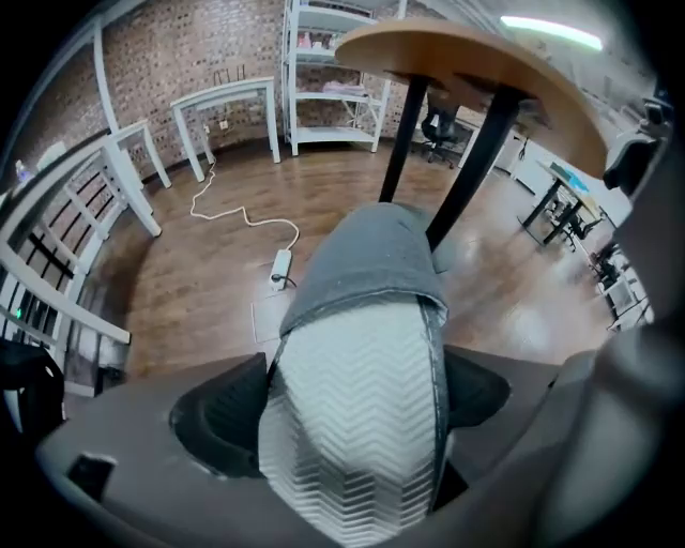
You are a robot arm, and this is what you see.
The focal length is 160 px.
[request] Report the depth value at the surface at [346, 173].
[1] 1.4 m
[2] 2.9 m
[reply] 1
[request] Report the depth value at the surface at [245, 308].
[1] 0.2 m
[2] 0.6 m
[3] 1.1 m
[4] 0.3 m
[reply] 2
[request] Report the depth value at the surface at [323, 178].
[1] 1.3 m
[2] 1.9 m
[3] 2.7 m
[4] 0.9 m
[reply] 1
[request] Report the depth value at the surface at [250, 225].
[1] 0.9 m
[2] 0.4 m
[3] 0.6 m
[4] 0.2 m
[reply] 1
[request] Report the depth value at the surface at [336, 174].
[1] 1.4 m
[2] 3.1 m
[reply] 1
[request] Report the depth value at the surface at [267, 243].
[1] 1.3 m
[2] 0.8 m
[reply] 2
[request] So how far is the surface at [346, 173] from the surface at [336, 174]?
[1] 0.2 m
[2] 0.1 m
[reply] 2
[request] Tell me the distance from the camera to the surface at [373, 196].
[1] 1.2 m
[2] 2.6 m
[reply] 1
